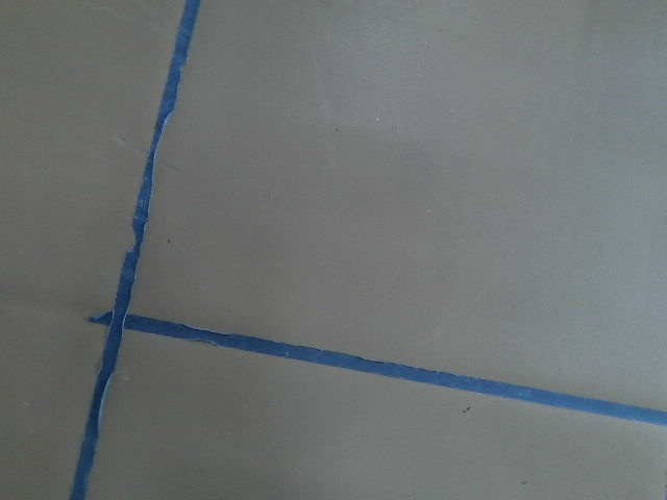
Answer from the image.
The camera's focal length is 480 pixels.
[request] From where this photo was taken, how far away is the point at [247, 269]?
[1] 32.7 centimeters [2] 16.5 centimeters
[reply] [1] 32.7 centimeters
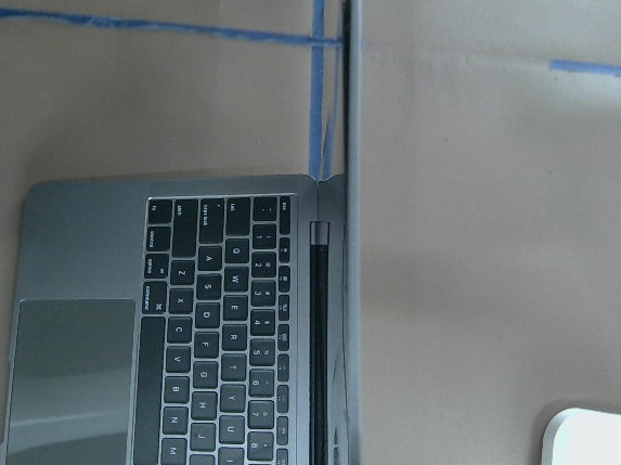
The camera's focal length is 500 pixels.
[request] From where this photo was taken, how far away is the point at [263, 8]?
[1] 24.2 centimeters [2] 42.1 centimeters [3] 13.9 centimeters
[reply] [2] 42.1 centimeters
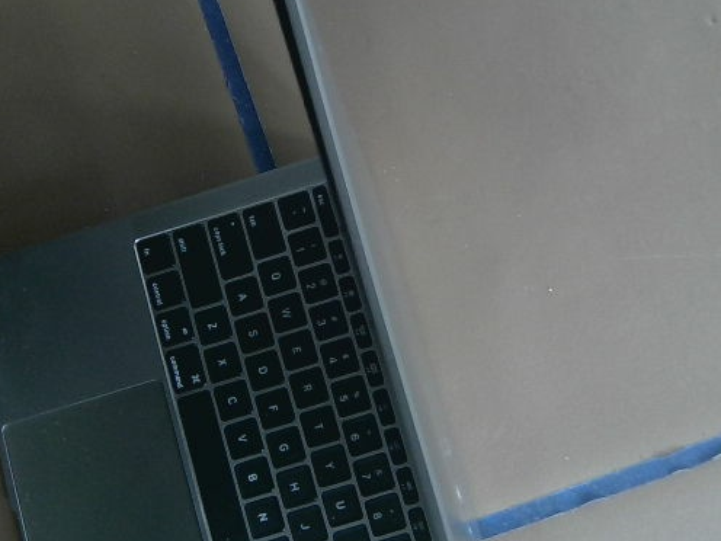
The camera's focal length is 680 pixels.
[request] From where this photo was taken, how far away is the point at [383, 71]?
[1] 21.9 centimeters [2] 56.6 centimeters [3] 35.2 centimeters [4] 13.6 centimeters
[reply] [3] 35.2 centimeters
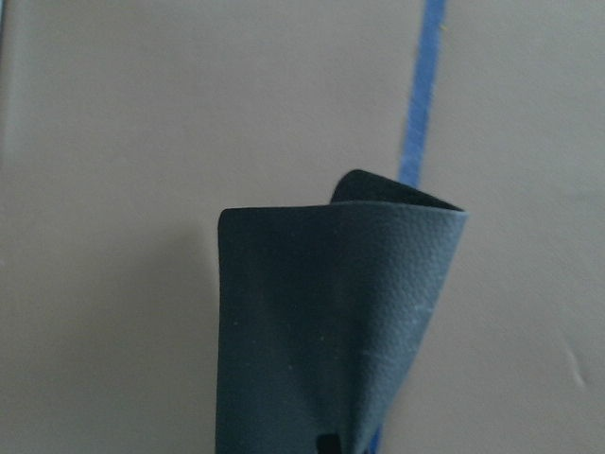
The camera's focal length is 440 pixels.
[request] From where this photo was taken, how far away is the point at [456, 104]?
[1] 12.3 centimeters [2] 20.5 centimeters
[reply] [2] 20.5 centimeters
